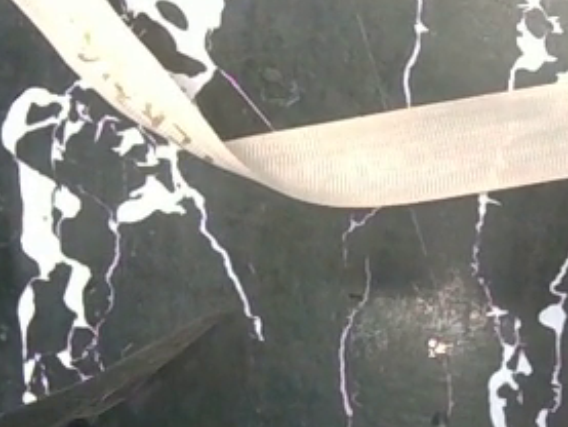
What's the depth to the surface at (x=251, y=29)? Roughly 23.8 centimetres.
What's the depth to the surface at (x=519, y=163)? Roughly 22.2 centimetres.
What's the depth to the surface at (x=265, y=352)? Roughly 25.2 centimetres.
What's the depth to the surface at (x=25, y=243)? Roughly 26.8 centimetres.
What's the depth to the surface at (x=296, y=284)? Roughly 24.6 centimetres.
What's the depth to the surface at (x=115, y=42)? Roughly 23.7 centimetres.
